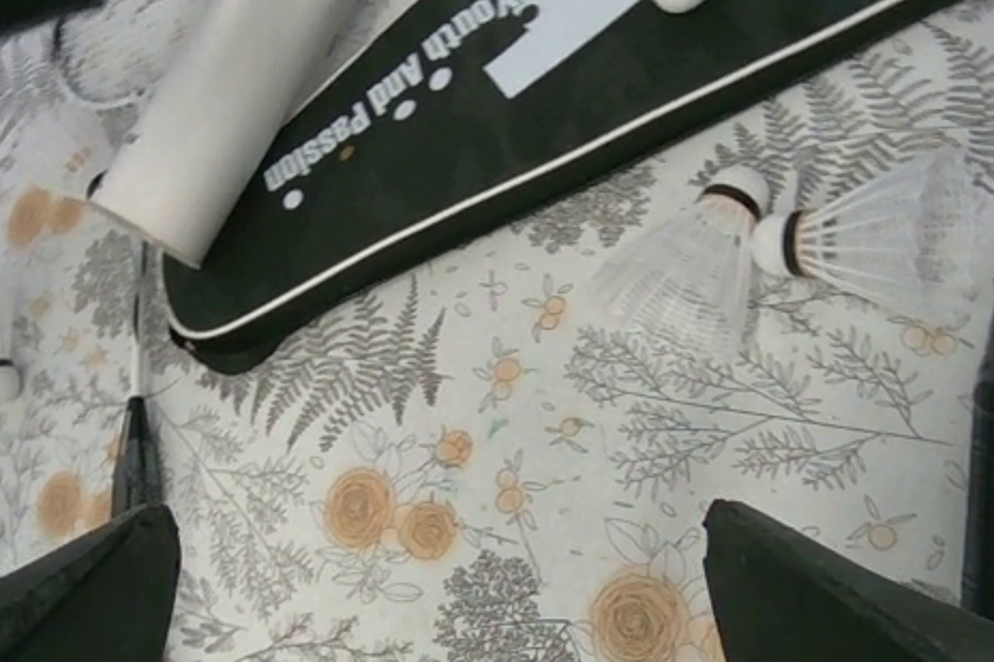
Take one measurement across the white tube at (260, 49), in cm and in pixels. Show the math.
Real size ≈ 5.7 cm
Edges: (206, 17), (305, 76)
Size in the image = √((305 − 206)² + (76 − 17)²) = 115 px
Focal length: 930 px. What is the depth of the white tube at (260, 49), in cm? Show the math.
Distance = focal length × real size / size in the image = 930 × 5.7 / 115 = 46.1 cm
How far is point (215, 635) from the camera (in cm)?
47.1
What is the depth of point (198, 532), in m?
0.494
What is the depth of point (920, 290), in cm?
34.8
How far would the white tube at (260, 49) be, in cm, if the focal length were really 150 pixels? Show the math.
Distance = focal length × real size / size in the image = 150 × 5.7 / 115 = 7.4 cm
